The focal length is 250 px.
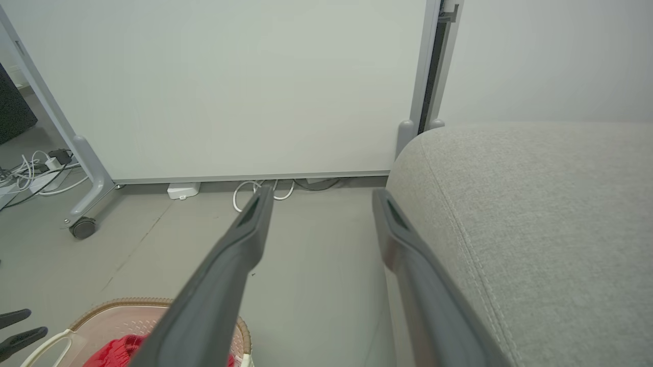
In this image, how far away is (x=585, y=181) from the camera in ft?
0.761

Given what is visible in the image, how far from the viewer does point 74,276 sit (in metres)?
0.597

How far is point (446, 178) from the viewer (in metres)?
0.293

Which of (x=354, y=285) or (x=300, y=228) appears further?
(x=300, y=228)

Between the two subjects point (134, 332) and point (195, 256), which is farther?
point (195, 256)

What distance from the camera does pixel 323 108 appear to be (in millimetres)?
641

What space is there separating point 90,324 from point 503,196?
58.7cm

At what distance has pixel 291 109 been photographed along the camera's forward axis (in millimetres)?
645

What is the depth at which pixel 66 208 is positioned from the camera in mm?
813

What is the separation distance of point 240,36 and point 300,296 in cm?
58.6

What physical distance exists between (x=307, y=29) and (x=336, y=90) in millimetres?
148

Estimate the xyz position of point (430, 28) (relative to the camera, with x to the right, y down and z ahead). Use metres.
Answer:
(0.228, -0.332, 0.529)

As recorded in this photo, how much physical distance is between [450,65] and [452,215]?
18.57 inches

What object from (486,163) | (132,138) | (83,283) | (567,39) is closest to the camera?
(486,163)

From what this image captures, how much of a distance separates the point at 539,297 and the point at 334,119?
56.6cm

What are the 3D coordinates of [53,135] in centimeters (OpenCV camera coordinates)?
(-154.2, -26.3, 133.7)

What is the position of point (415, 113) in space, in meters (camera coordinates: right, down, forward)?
(0.236, -0.178, 0.647)

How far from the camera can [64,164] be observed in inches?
39.62

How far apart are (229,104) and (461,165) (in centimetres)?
56.4

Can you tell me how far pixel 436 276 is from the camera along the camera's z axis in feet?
0.214

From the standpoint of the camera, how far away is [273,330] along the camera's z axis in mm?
481

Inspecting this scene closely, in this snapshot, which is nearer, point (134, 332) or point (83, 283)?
point (134, 332)

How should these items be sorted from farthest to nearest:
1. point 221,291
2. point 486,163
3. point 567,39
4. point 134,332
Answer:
1. point 567,39
2. point 134,332
3. point 486,163
4. point 221,291
